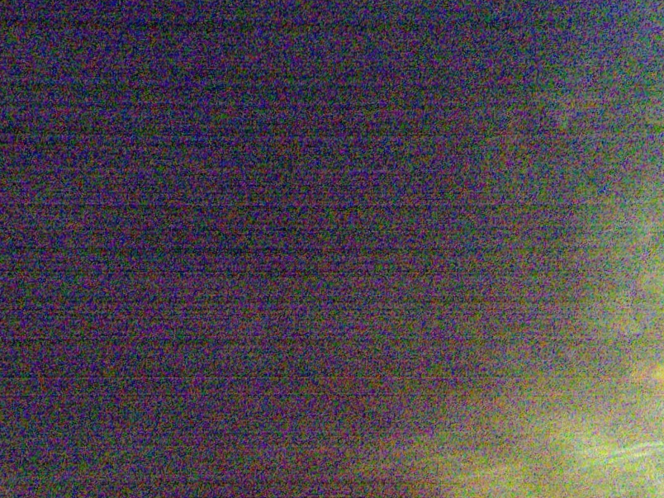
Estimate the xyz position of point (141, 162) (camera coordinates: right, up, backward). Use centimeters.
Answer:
(-216, 94, -938)

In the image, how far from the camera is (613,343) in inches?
366

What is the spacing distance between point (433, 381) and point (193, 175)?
4229mm

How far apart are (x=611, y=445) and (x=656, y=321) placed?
3.18m

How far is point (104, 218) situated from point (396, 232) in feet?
11.5

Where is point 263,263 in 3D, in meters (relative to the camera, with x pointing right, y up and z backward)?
(-0.69, -0.14, -8.12)

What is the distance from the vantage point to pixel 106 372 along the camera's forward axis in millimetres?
5211

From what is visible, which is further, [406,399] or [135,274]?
[135,274]

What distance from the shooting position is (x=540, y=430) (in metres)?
6.07

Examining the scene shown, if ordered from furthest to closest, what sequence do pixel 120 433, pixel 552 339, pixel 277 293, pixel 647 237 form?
pixel 647 237
pixel 552 339
pixel 277 293
pixel 120 433

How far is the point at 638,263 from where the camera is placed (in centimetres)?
1273

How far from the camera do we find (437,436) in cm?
540

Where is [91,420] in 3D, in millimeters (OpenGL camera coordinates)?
(-1389, -950, -4624)

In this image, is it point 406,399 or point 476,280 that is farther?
point 476,280

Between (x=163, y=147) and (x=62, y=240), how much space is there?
3855 millimetres

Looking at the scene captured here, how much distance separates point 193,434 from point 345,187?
447 centimetres

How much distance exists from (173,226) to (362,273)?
82.4 inches

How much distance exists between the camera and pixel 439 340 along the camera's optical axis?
7.36 m

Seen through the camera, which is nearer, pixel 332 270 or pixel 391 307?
pixel 391 307

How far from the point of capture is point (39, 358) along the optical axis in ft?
16.9

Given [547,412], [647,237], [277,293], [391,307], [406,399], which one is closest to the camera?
[406,399]

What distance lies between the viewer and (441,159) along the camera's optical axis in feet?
30.2

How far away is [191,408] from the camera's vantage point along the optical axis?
521 centimetres
